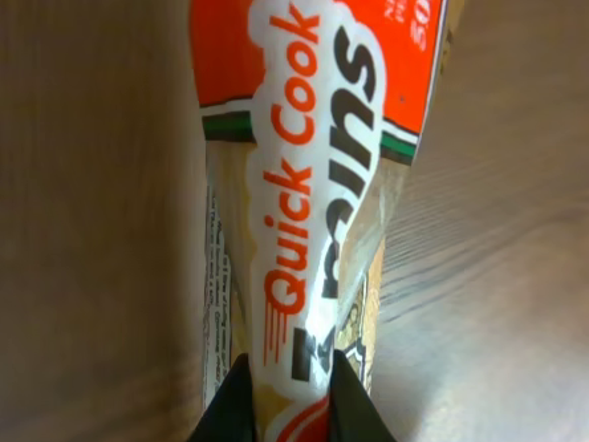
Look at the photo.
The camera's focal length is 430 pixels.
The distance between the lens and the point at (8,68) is 13 centimeters.
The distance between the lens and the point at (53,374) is 15 centimeters.
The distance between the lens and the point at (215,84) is 7 centimeters.
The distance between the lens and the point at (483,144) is 25 centimeters.
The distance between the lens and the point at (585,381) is 36 centimeters.
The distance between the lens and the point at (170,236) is 16 centimeters.
